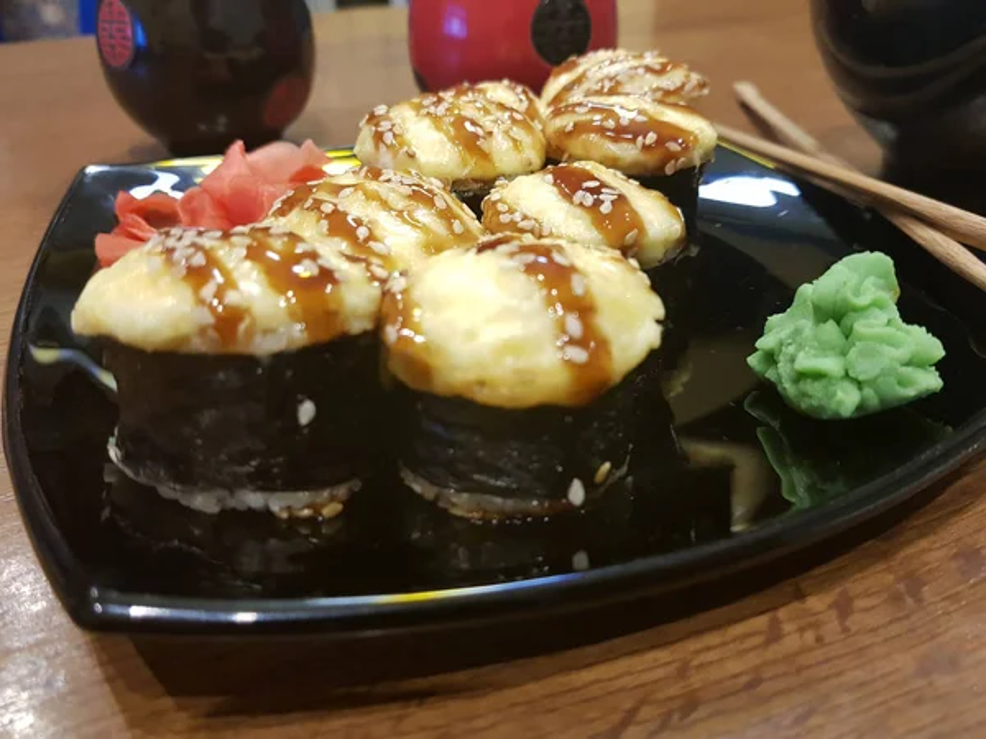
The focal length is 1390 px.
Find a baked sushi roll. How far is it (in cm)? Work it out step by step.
Location: (240, 368)
Edge pixels: (125, 257), (359, 483)
Apparent size = √((359 − 125)² + (483 − 257)²) = 325 px
True size ≈ 5.1 cm
Depth = focal length × true size ÷ apparent size = 1390 × 5.1 ÷ 325 = 21.8 cm
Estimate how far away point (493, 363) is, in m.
0.211
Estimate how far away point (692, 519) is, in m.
0.215
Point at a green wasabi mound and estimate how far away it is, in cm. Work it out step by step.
Location: (848, 345)
Edge pixels: (746, 360), (940, 342)
Apparent size = √((940 − 746)² + (360 − 342)²) = 195 px
True size ≈ 3.3 cm
Depth = focal length × true size ÷ apparent size = 1390 × 3.3 ÷ 195 = 23.5 cm
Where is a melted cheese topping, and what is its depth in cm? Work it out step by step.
Location: (230, 293)
Edge pixels: (79, 299), (378, 289)
Apparent size = √((378 − 79)² + (299 − 289)²) = 299 px
True size ≈ 4.6 cm
Depth = focal length × true size ÷ apparent size = 1390 × 4.6 ÷ 299 = 21.4 cm
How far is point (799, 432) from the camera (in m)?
0.234
